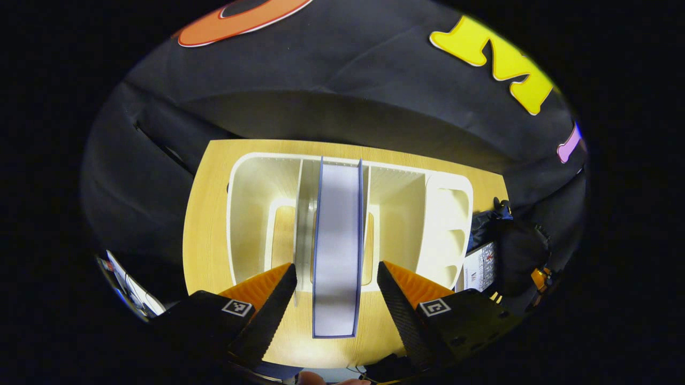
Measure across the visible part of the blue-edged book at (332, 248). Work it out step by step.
Real size ≈ 3.1 cm
Edge pixels: (314, 247), (362, 250)
Size in pixels = √((362 - 314)² + (250 - 247)²) = 48 px
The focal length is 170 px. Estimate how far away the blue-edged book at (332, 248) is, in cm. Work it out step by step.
Distance from the camera = focal length · real size / size in pixels = 170 · 3.1 / 48 = 11.0 cm
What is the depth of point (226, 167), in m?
0.343
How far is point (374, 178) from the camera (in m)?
0.223
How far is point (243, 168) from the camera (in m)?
0.172
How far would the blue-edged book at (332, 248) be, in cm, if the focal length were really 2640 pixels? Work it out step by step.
Distance from the camera = focal length · real size / size in pixels = 2640 · 3.1 / 48 = 170.5 cm
